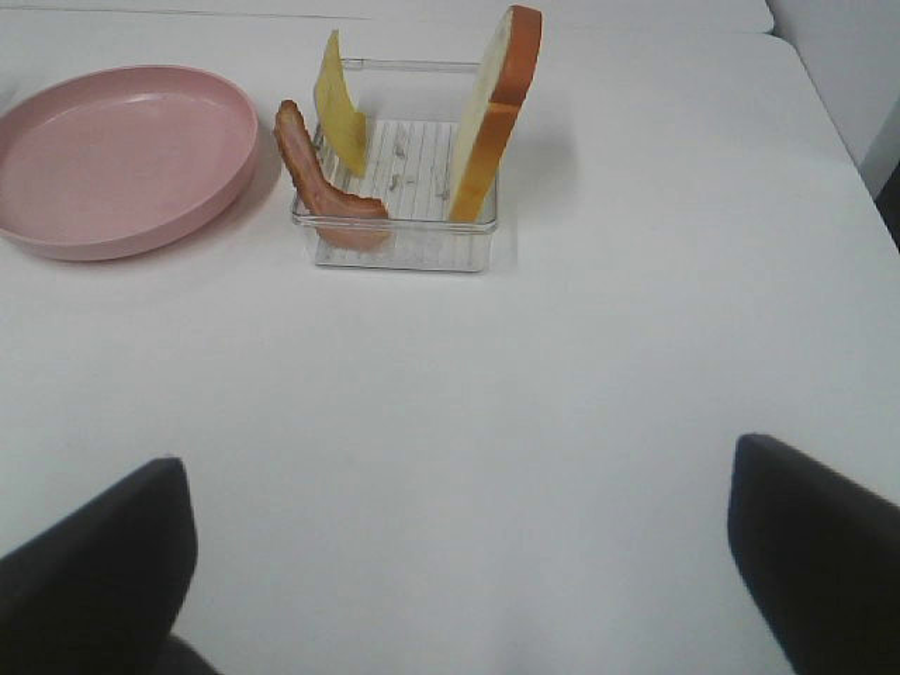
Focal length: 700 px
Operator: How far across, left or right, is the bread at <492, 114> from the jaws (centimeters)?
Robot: 3.3 cm to the right
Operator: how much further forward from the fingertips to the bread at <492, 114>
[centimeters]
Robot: 34.2 cm
